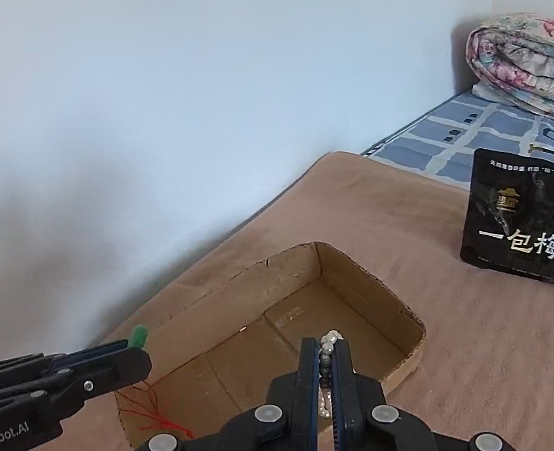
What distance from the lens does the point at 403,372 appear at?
25.2cm

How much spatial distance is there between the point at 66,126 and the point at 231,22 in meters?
0.250

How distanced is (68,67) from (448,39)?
97.7 cm

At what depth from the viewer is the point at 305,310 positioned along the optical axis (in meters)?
0.358

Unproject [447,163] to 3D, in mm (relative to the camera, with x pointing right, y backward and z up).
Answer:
(323, -584, 125)

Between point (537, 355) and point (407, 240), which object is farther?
point (407, 240)

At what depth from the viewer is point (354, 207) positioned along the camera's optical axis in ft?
1.637

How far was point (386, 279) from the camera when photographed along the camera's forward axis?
0.379 metres

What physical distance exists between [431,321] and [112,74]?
0.450 m

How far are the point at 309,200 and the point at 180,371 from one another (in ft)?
1.064

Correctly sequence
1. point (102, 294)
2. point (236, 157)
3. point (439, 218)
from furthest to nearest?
point (236, 157), point (439, 218), point (102, 294)

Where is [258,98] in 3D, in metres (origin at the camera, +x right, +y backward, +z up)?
(-0.031, -0.481, 0.191)

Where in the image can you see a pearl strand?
(329, 344)

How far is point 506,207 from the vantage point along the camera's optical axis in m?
0.311

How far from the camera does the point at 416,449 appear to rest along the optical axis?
57 mm

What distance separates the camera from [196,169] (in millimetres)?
453

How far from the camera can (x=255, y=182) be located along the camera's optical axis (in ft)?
1.743
